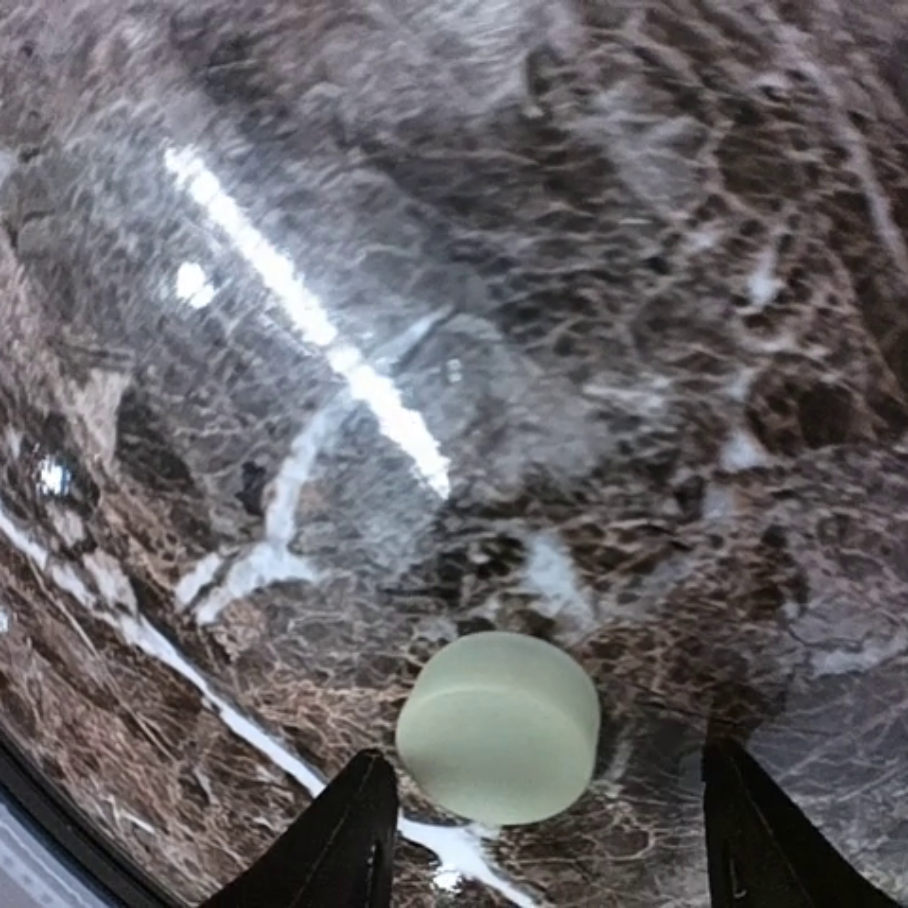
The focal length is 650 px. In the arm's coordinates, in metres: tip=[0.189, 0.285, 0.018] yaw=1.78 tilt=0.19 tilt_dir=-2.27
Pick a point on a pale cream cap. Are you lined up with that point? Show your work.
Pale cream cap: pixel (502, 729)
Going straight down, the gripper lands at: (553, 784)
Error right in the picture ≈ -0.007 m
Error up in the picture ≈ 0.017 m
Picture right, in the arm's axes = (cos(yaw), sin(yaw)) = (cos(1.78), sin(1.78)) = (-0.208, 0.978)
Picture up, in the arm's axes = (-sin(yaw), cos(yaw)) = (-0.978, -0.208)
Move = error right × picture right + error up × picture up = -0.007 × (-0.208, 0.978) + 0.017 × (-0.978, -0.208) = (-0.015, -0.010) m
Goal = tip + move = (0.189, 0.285) + (-0.015, -0.010) = (0.174, 0.275) m
Distance to move = √((-0.015)² + (-0.010)²) = 0.018 m
Lined up (within 0.02 m)? 0.018 < 0.02, so yes
